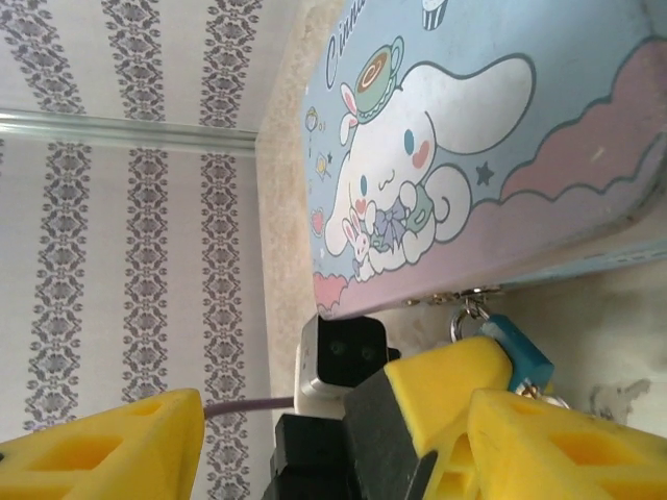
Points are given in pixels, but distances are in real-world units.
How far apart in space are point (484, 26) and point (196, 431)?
0.11 m

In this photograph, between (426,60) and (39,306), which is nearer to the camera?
(426,60)

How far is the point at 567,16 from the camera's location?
0.07 m

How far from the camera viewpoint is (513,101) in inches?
3.40

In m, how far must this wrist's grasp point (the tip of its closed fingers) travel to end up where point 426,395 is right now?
0.04

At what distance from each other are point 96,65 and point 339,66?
2.068 feet

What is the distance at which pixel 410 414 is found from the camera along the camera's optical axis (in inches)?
4.85

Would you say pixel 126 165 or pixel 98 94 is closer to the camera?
pixel 98 94

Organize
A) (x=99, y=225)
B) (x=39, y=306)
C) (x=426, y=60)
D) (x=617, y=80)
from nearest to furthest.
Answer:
1. (x=617, y=80)
2. (x=426, y=60)
3. (x=39, y=306)
4. (x=99, y=225)

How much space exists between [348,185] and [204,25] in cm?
54.8

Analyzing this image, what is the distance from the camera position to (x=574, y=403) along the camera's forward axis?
0.513 feet

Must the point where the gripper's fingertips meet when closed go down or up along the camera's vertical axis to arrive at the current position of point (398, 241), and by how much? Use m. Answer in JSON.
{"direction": "up", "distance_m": 0.040}

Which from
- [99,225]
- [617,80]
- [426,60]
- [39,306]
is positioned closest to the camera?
[617,80]

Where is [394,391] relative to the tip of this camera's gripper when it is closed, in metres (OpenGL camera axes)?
(0.019, -0.009, -0.040)

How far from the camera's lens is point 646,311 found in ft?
0.43

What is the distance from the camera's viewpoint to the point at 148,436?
0.229 ft

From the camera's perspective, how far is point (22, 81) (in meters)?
0.65

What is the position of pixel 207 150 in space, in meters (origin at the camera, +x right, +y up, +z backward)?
(-0.260, 0.214, -0.844)

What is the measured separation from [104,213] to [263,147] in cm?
31.5

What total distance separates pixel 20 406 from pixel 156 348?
208 millimetres

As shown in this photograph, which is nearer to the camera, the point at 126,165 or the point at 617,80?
the point at 617,80

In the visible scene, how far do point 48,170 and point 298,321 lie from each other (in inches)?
22.19

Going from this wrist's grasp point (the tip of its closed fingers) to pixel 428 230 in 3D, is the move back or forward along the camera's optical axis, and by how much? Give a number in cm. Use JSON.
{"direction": "forward", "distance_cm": 2.5}

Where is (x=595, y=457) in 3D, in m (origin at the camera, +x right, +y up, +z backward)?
(0.046, -0.036, -0.071)

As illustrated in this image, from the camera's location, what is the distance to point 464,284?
0.374ft

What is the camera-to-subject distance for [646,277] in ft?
0.43

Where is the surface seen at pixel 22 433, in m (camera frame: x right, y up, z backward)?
(-0.476, -0.274, -0.620)
